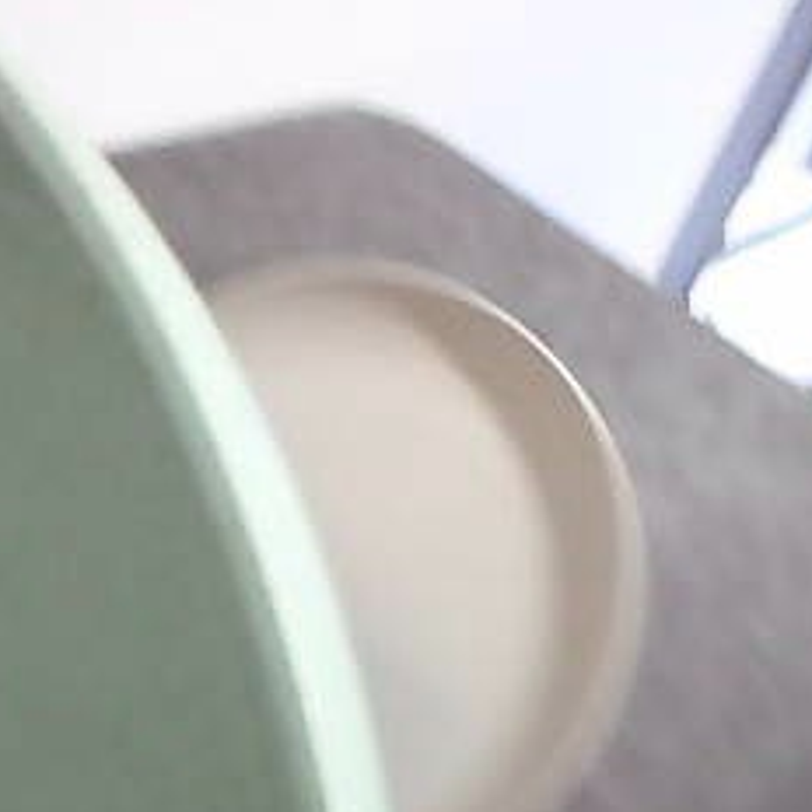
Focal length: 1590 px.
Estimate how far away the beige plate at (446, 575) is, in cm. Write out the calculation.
Physical size ≈ 18.1 cm
Edge pixels: (375, 259), (561, 802)
Apparent size = √((561 - 375)² + (802 - 259)²) = 574 px
Depth = focal length · physical size / apparent size = 1590 · 18.1 / 574 = 50.1 cm
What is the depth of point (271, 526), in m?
0.11
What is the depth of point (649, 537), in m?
0.75
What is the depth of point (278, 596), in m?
0.10
